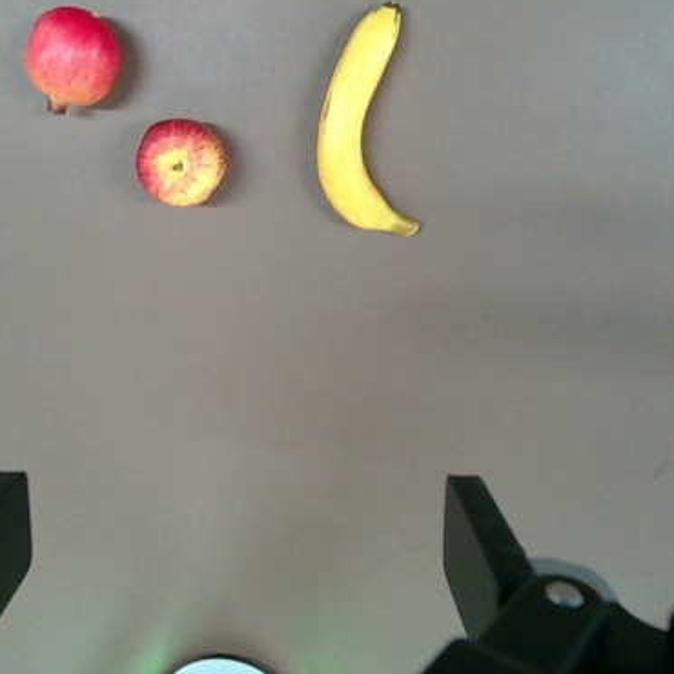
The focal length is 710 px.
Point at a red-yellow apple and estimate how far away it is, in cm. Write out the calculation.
Position in the image: (179, 153)
Endpoints: (137, 162), (226, 162)
Span in pixels = 226 - 137 = 89 px
Physical span ~ 7.2 cm
Distance = focal length * physical span / span in pixels = 710 * 7.2 / 89 = 57.4 cm
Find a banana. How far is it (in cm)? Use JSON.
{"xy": [354, 195], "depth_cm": 58.7}
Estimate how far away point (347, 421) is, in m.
0.662
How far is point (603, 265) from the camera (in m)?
0.611
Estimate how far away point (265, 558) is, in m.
0.698
